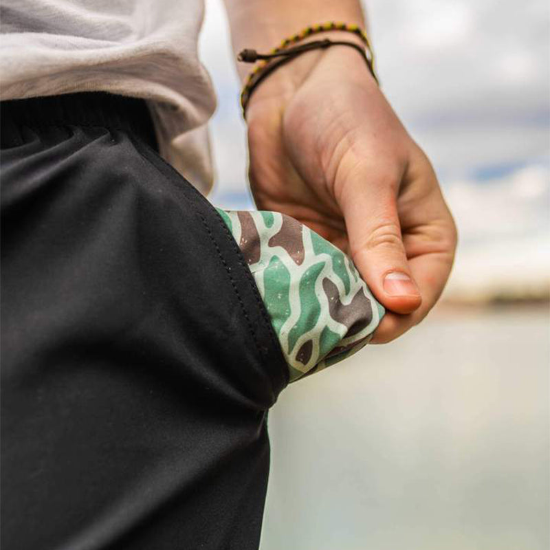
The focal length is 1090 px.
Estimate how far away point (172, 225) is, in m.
0.34
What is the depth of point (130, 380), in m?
0.33
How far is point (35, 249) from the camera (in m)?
0.33
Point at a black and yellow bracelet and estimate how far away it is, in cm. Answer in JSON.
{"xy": [296, 51], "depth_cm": 50.4}
